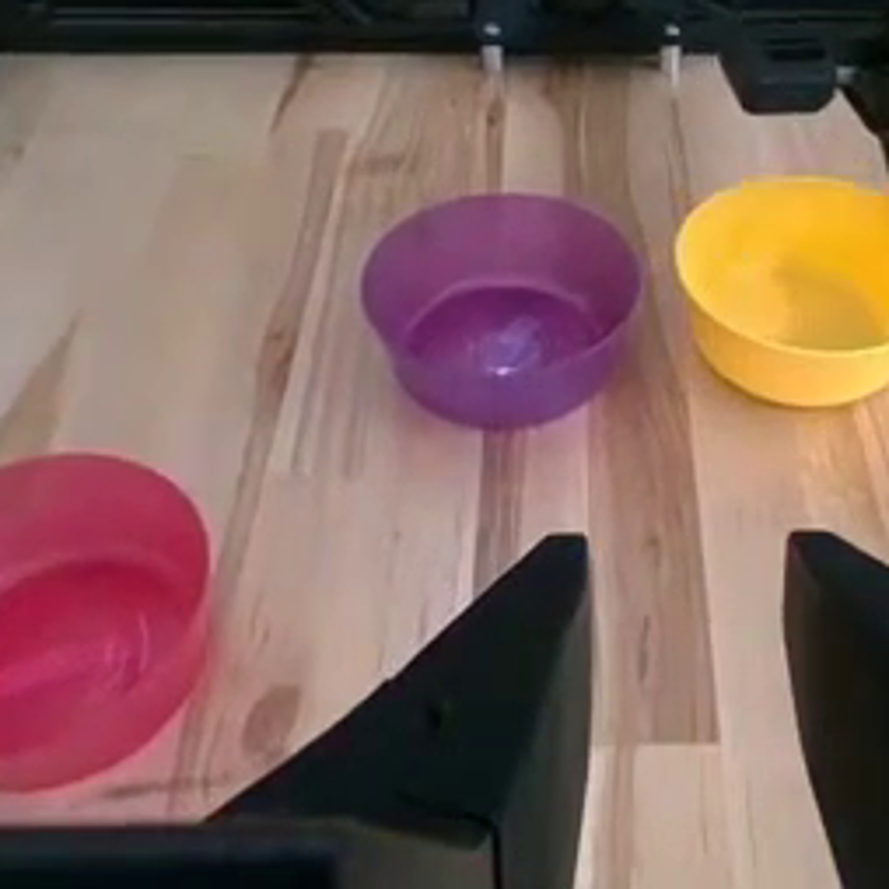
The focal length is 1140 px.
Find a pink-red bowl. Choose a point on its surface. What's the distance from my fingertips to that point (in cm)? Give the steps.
Where the fingertips would meet: at (710, 581), depth ≈ 10.9 cm
Pink-red bowl: at (19, 635), depth ≈ 40.7 cm
Forward = object depth − fingertip depth = 40.7 − 10.9 = 29.8 cm
Right of the fingertips ≈ -21.9 cm
Down from the fingertips ≈ 7.1 cm
Distance = √(forward² + right² + down²) = √(29.8² + (-21.9)² + 7.1²) = 37.7 cm
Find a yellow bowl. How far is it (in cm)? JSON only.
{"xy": [810, 292], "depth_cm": 53.1}
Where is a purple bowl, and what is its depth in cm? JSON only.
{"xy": [498, 274], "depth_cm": 54.0}
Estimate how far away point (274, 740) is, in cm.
38.3
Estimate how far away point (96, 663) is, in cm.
39.9
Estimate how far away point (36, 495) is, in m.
0.41
